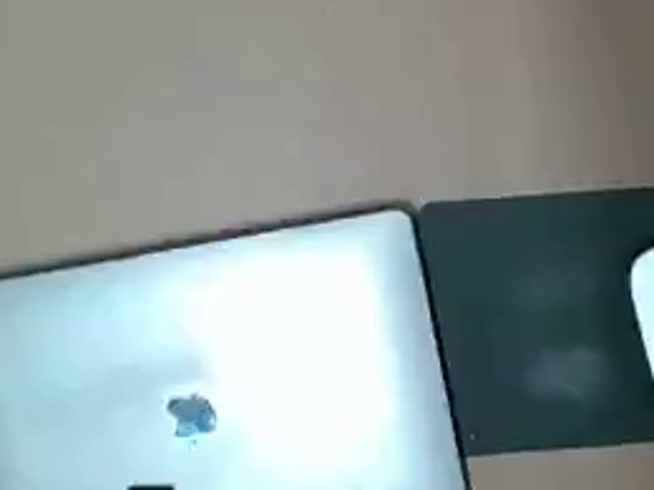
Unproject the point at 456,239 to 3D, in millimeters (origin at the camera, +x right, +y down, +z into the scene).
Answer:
(79, -3, 586)

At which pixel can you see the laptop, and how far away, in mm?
[199,393], 620 mm

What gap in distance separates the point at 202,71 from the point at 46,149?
10.4 cm

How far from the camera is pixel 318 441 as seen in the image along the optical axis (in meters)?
0.617

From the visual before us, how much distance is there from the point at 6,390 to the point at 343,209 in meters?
0.232

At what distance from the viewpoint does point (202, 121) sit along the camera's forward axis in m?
0.594

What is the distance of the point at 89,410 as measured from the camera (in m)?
0.632

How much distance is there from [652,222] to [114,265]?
1.056ft

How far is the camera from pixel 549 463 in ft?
2.006

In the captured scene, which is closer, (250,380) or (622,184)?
(622,184)

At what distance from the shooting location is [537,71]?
1.831 feet

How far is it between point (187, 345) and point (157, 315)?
1.00 inches

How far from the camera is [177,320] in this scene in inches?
24.09

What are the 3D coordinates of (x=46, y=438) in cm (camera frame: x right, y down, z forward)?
(-16.7, 11.7, 64.0)

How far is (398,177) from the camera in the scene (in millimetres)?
584

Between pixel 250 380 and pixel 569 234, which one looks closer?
pixel 569 234

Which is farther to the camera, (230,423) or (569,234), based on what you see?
(230,423)

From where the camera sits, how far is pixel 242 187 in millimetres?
599
